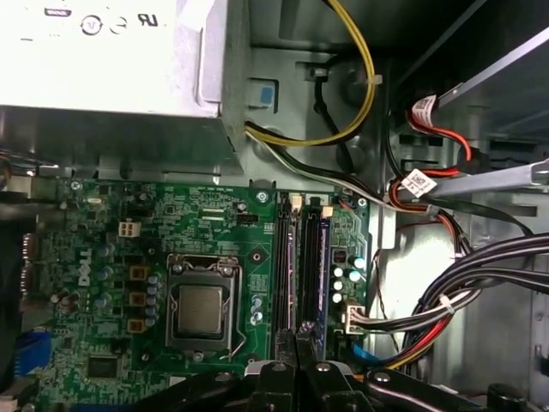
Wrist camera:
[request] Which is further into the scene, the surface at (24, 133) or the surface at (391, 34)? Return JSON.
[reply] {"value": "surface at (391, 34)"}
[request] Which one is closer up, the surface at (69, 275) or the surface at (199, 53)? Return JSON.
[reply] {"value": "surface at (199, 53)"}
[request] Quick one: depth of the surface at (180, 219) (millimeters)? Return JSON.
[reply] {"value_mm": 243}
